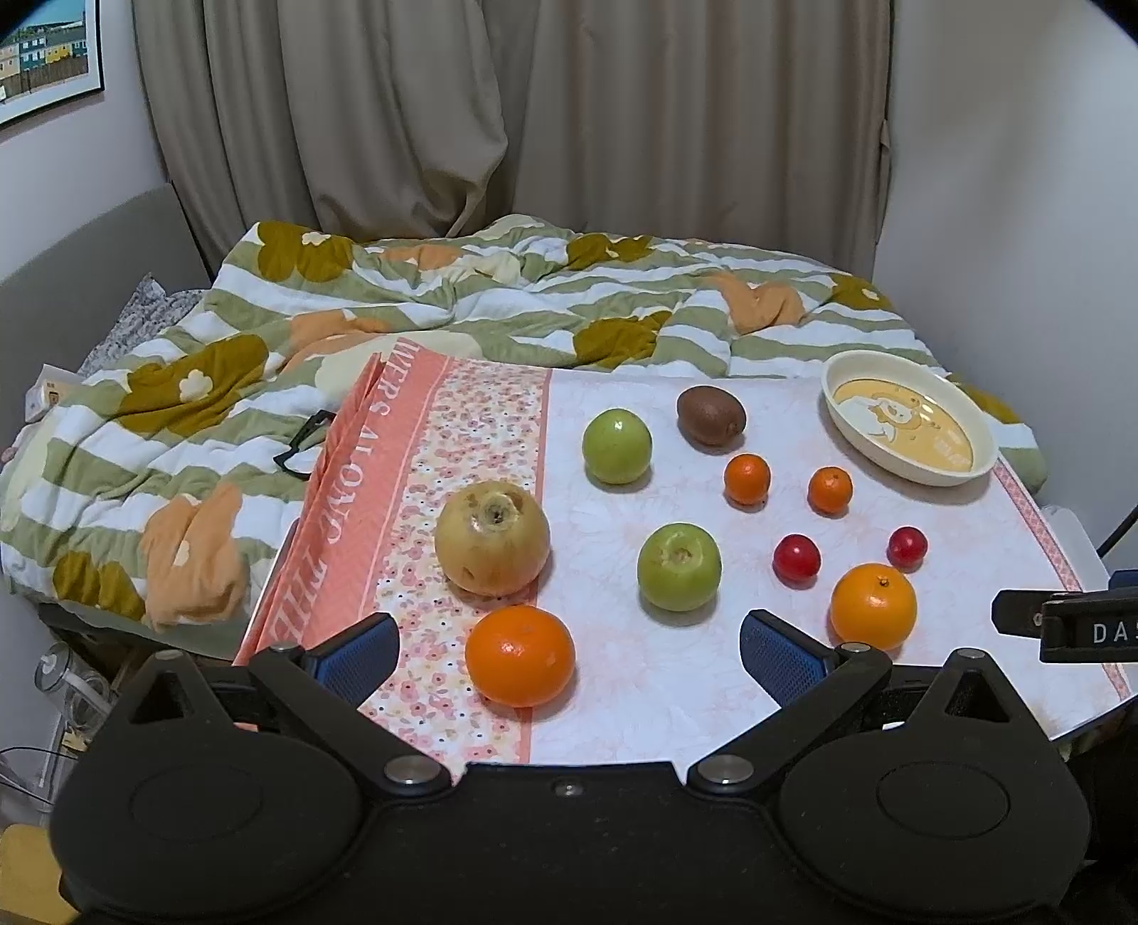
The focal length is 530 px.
The orange at (x=519, y=650) — how wide is it in reality? Measure in millimetres. No need to be exact. Just the number. 58
Who's closer to the camera, the plate at (x=907, y=419) or the green apple at (x=677, y=566)? green apple
When you look at this photo, can you tell me which of the two, the striped quilt at (x=148, y=505) or the orange at (x=519, y=650), is positioned farther away from the camera that took it? striped quilt
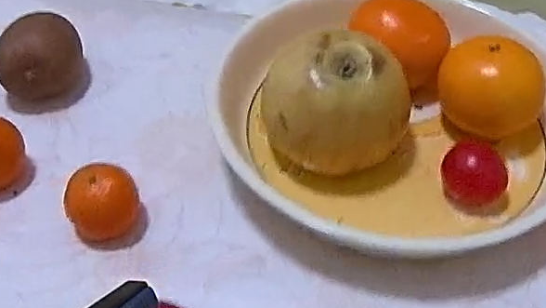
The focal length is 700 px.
The small red fruit at (x=474, y=171) — how wide is it in reality? Measure in millimetres. No need to be exact. Just the number. 33
